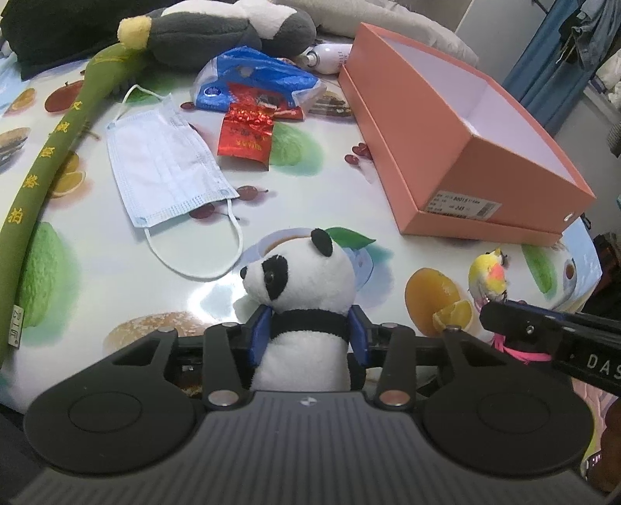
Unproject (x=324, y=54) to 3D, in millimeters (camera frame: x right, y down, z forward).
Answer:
(24, -321, 417)

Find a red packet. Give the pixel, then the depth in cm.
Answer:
(246, 133), 27.3 cm

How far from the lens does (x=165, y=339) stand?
0.086m

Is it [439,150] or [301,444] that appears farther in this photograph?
[439,150]

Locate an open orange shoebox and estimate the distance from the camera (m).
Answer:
[446, 128], 0.205 m

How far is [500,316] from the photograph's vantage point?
146mm

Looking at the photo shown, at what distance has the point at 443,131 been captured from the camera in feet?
0.690

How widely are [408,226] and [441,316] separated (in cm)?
8.9

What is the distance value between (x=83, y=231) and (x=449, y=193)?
310 millimetres

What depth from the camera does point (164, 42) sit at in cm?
26.0

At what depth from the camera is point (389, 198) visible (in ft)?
0.955

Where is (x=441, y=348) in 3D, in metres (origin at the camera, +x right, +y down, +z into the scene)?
(0.045, 0.036, 0.089)

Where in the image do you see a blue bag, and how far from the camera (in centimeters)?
(256, 77), 31.7 centimeters

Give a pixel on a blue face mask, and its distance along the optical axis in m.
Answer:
(162,170), 0.235 m

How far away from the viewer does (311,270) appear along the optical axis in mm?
142

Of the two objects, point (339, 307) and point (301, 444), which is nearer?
point (301, 444)

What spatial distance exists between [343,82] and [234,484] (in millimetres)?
508

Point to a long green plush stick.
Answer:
(51,155)

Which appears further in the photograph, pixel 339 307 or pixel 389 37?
pixel 389 37

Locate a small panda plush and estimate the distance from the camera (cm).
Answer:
[302, 279], 14.1 cm

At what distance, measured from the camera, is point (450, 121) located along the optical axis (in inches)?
7.91

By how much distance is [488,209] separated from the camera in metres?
0.254

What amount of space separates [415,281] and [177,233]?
0.201 m
